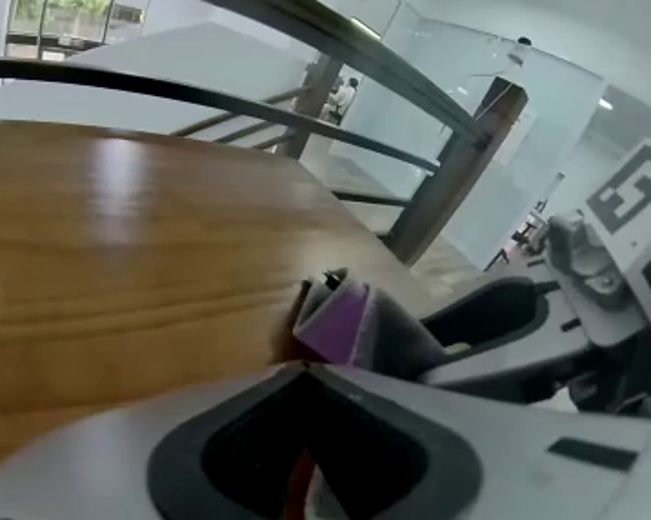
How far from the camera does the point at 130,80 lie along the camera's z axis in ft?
1.05

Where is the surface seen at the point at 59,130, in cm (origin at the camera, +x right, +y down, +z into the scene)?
(-33.9, -15.9, 23.2)

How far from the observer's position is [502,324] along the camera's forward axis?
0.18 meters

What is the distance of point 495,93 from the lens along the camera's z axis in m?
0.99

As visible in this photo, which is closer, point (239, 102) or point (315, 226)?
point (315, 226)

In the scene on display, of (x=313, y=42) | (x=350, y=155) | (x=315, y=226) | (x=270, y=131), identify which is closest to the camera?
(x=315, y=226)

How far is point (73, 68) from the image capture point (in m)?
0.25

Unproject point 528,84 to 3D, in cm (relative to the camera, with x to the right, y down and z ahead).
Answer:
(219.9, -176.4, 223.0)

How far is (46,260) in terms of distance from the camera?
133 millimetres

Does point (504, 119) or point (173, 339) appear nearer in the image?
point (173, 339)

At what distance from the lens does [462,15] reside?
242.0 centimetres

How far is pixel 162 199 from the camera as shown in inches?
9.47

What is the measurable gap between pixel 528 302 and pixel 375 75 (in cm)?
60.2

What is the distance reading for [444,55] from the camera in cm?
277.5

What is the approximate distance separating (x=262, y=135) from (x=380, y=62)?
1746 millimetres

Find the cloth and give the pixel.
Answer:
(348,322)

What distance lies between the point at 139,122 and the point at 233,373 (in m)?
1.99

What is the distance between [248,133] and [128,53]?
40.46 inches
